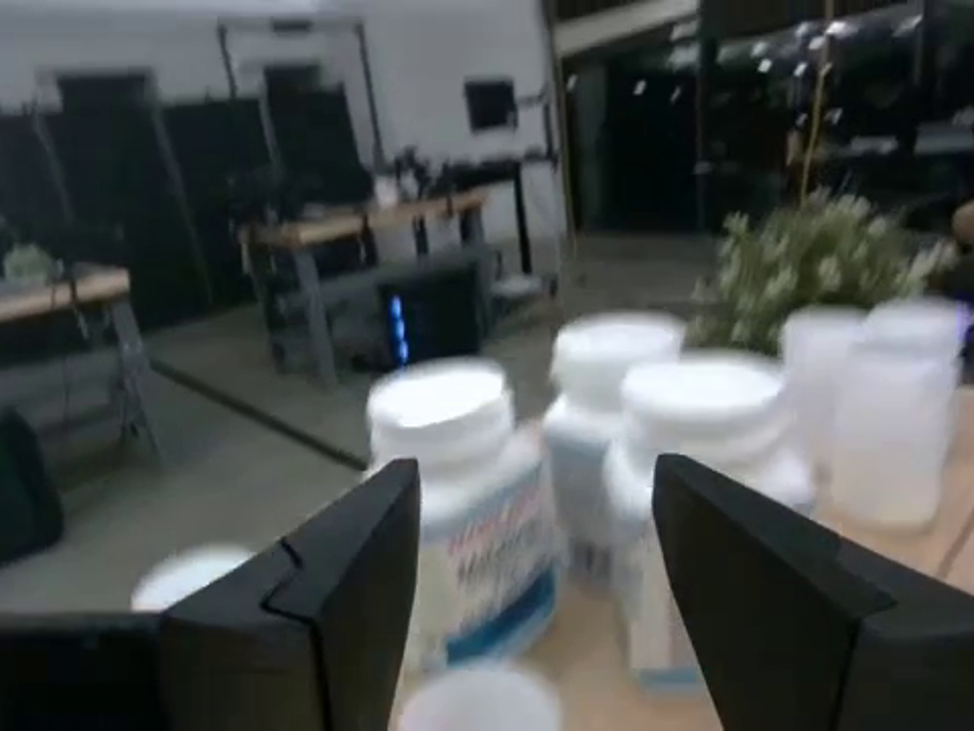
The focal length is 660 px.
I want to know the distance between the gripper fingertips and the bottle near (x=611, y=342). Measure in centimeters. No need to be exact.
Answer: The straight-line distance between the gripper tips and the bottle near (x=611, y=342) is 11 cm.
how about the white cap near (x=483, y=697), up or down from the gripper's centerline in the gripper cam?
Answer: As shown by the wrist cam, the gripper reaches the white cap near (x=483, y=697) in aim by moving down.
